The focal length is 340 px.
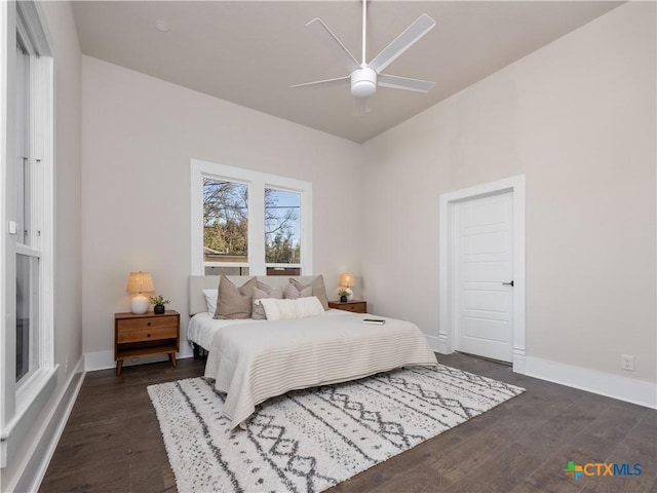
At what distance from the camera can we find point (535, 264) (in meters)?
3.44

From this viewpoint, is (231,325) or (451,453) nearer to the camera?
(451,453)

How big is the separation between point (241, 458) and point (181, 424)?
2.12 ft

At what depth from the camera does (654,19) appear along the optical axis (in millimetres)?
2699

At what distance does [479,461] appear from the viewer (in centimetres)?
188

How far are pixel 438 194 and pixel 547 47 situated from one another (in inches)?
72.5

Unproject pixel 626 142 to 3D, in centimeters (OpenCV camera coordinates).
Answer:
(249, -87, 285)

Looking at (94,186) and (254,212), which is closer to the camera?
(94,186)

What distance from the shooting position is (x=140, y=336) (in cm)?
341

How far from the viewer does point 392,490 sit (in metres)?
1.64

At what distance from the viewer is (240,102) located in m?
4.51

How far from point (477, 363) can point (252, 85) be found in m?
4.17

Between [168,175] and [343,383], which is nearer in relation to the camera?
[343,383]

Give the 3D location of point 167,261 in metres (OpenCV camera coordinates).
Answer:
(-1.88, 0.17, 4.00)

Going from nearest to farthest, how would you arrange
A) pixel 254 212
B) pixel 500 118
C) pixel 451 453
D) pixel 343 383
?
1. pixel 451 453
2. pixel 343 383
3. pixel 500 118
4. pixel 254 212

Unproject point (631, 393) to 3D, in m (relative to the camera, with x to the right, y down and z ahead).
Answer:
(2.42, 1.17, 2.72)

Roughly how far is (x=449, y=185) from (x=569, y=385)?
8.14ft

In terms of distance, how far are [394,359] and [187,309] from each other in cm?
250

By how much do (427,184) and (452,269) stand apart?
1192 millimetres

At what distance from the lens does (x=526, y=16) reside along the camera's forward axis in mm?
2990

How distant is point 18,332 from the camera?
1.62 metres

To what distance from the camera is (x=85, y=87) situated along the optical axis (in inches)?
141

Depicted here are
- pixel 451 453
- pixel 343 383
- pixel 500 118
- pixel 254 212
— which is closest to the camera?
pixel 451 453
